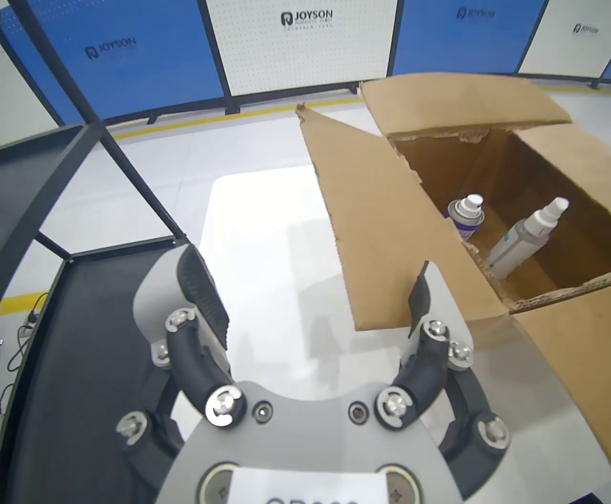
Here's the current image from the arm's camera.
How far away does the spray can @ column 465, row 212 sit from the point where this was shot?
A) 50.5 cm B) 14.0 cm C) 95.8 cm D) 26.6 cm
D
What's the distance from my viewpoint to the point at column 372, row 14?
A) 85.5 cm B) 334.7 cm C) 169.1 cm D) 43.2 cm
C
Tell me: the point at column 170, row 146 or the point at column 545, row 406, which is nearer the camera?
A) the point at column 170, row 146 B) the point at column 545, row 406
B
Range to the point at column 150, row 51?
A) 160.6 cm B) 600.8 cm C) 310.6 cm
A
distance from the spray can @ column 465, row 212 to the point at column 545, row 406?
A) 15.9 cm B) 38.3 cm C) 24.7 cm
C
